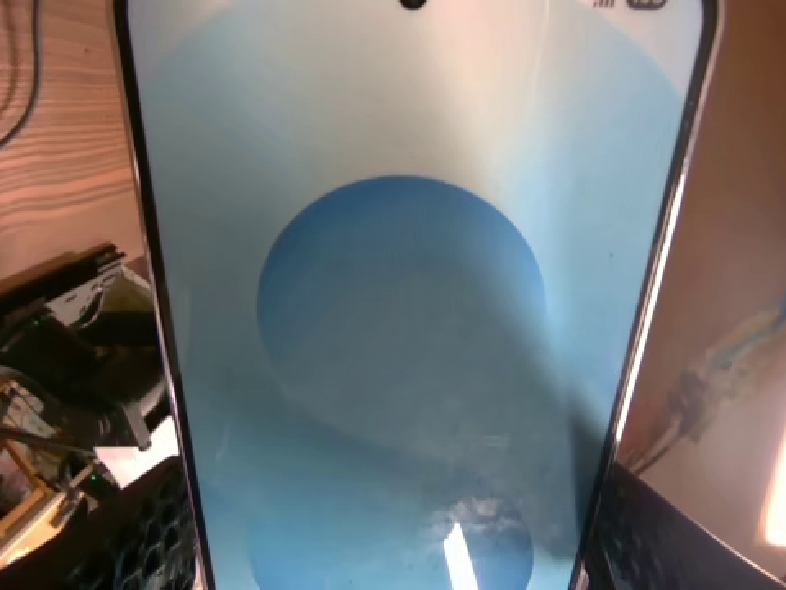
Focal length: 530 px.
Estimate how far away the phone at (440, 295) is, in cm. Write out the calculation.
Physical span: about 6.9 cm
Opposite edges: (156, 295), (654, 295)
Span in pixels = 654 - 156 = 498 px
Depth = focal length * physical span / span in pixels = 530 * 6.9 / 498 = 7.3 cm
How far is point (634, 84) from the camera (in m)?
0.063
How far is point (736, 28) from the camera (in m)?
0.693
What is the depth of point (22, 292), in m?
0.474
